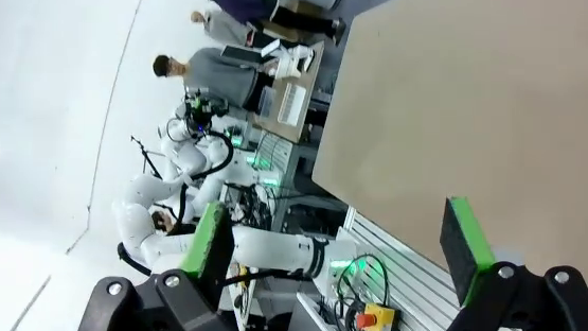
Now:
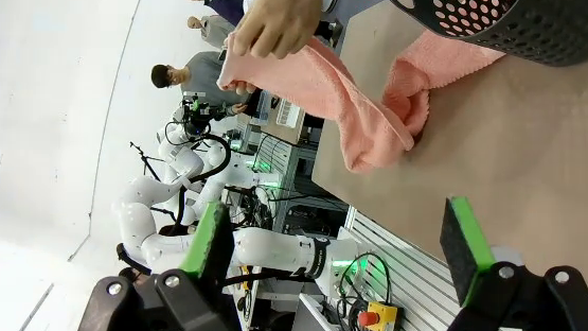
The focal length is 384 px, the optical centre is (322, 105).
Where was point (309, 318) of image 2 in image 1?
[306, 318]
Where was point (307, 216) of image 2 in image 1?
[306, 215]
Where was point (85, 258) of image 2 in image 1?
[83, 251]
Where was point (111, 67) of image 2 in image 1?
[114, 60]
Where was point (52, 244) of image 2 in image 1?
[50, 236]
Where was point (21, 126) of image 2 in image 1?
[22, 118]
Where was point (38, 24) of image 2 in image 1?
[41, 16]
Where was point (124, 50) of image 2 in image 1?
[127, 43]
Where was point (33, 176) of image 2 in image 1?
[33, 168]
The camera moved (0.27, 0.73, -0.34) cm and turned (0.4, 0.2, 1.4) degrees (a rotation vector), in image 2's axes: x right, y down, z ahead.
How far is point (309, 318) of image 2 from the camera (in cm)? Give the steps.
Match in image 1: (306, 318)
Lens distortion: too large to triangulate
Depth by eye ≈ 121.5 cm
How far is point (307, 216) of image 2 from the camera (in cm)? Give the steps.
Match in image 1: (306, 215)
Lens distortion: small
Corrected for the turn = (306, 215) rotated by (-0.4, -0.2, -1.4) degrees = (307, 218)
Parallax in y = 218 - 216 = 2 px, too small to triangulate
Depth by eye ≈ 247.2 cm
